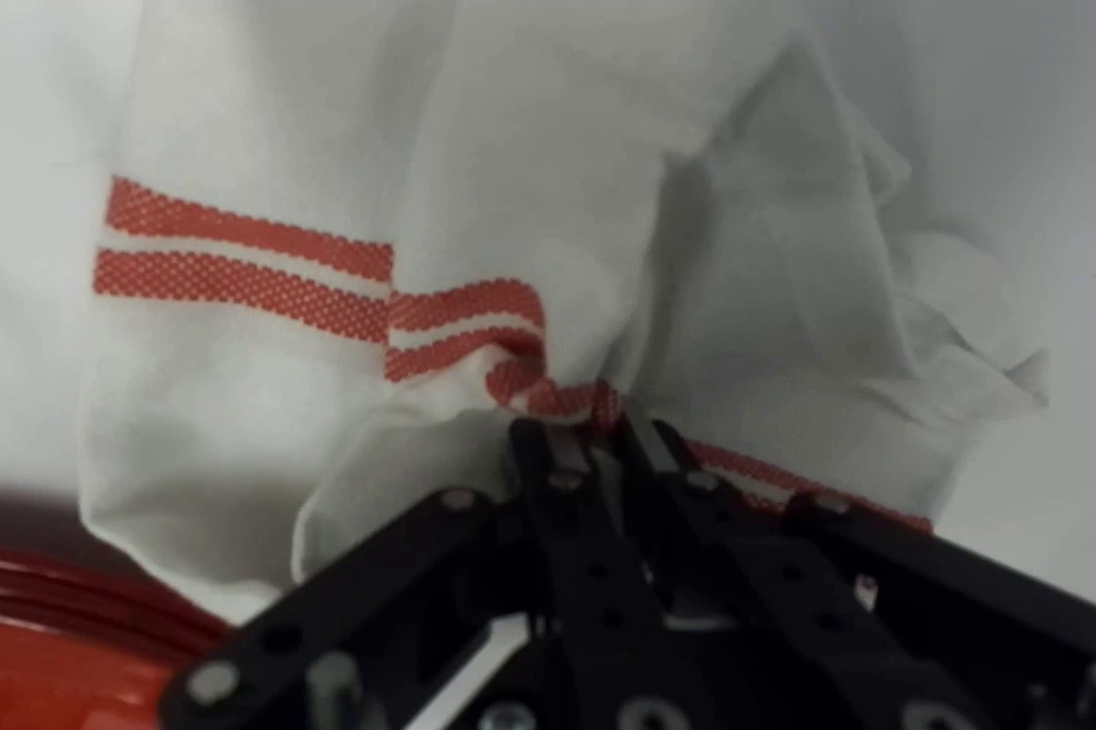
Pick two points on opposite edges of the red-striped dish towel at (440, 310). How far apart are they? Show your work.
Real size ≈ 19.7 cm
Edges: (94, 310), (1014, 310)
Size in the image = 1014 − 94 = 920 px
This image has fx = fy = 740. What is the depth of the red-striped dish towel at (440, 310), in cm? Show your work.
Depth = focal length × real size / size in the image = 740 × 19.7 / 920 = 15.8 cm
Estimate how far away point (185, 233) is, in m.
0.146
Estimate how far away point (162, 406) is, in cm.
15.8
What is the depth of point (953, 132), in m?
0.147
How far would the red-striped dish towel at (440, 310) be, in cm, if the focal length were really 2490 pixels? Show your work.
Depth = focal length × real size / size in the image = 2490 × 19.7 / 920 = 53.3 cm
